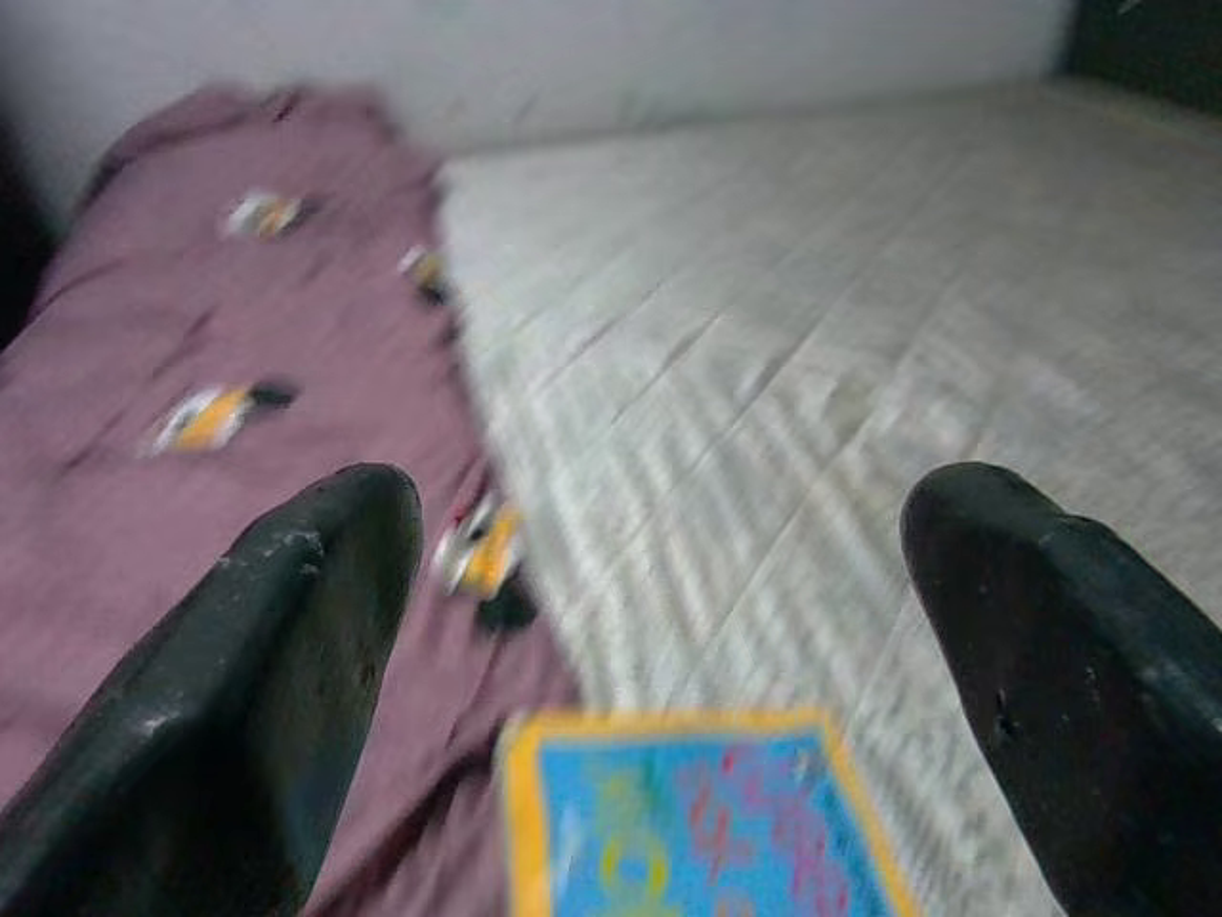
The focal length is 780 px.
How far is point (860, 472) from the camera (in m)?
0.596
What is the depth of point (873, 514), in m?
0.559
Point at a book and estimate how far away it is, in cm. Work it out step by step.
Pixel: (697, 812)
Opposite edges: (506, 811), (875, 811)
Size in pixels = 875 - 506 = 369 px
Real size ≈ 18.3 cm
Distance from the camera = focal length × real size / size in pixels = 780 × 18.3 / 369 = 38.7 cm
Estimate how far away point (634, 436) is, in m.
0.650
